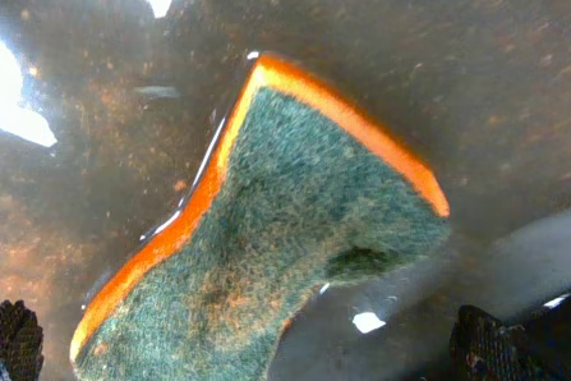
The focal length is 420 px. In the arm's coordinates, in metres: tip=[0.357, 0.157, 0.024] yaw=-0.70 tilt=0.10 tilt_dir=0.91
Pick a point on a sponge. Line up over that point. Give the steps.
Sponge: pixel (317, 209)
Going straight down, the gripper lands at: (243, 270)
Offset right in the picture ~ 0.019 m
Offset up in the picture ~ 0.019 m
Picture right, in the arm's axes = (cos(yaw), sin(yaw)) = (cos(-0.70), sin(-0.70)) = (0.765, -0.644)
Picture up, in the arm's axes = (-sin(yaw), cos(yaw)) = (0.644, 0.765)
Move = offset right * picture right + offset up * picture up = 0.019 * (0.765, -0.644) + 0.019 * (0.644, 0.765) = (0.027, 0.002) m
New position = tip + move = (0.357, 0.157) + (0.027, 0.002) = (0.384, 0.159) m
Length of the move = sqrt(0.027**2 + 0.002**2) = 0.027 m
Already lined up (within 0.02 m)? 0.027 >= 0.02, so no
